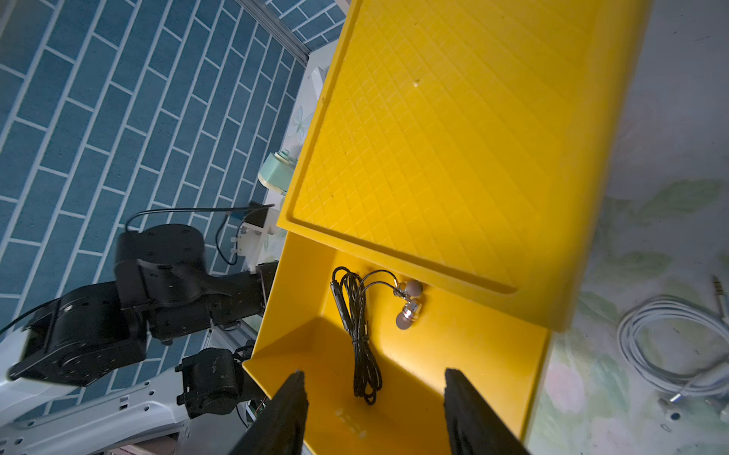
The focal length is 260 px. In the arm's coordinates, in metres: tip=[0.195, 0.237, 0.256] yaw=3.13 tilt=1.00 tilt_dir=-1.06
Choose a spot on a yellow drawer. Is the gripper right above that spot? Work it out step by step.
Yellow drawer: pixel (394, 394)
Going straight down, the gripper lands at: (457, 364)
Gap right in the image: about -0.048 m
Gap up in the image: about -0.022 m
Image right, in the arm's axes = (cos(yaw), sin(yaw)) = (cos(3.13), sin(3.13)) = (-1.000, 0.012)
Image up, in the arm's axes = (-sin(yaw), cos(yaw)) = (-0.012, -1.000)
Move = gap right * image right + gap up * image up = -0.048 * (-1.000, 0.012) + (-0.022) * (-0.012, -1.000) = (0.048, 0.021) m
New position = tip + move = (0.195, 0.237) + (0.048, 0.021) = (0.243, 0.258) m
Distance to move = sqrt(0.048^2 + 0.021^2) = 0.052 m
Lined up (within 0.02 m)? 0.052 >= 0.02, so no
